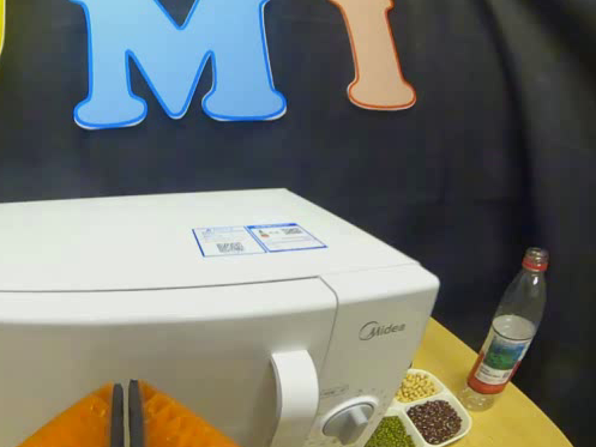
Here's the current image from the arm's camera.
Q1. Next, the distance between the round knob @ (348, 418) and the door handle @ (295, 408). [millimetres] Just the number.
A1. 82

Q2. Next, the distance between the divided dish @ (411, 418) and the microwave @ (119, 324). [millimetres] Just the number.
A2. 379

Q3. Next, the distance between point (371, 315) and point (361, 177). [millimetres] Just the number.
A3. 538

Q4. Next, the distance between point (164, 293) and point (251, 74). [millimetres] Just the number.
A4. 538

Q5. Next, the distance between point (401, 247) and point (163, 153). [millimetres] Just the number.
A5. 485

